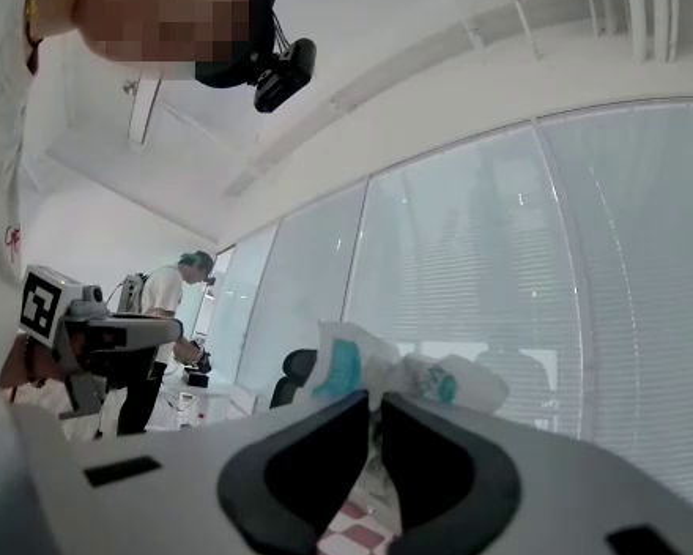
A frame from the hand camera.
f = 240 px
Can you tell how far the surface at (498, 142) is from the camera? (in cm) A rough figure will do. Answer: 100 cm
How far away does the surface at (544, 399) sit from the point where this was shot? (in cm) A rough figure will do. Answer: 57 cm
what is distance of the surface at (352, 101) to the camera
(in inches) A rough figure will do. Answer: 83 in
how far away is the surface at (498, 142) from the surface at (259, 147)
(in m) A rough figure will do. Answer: 2.77 m
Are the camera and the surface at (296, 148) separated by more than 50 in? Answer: Yep
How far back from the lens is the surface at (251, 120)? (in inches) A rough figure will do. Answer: 95 in
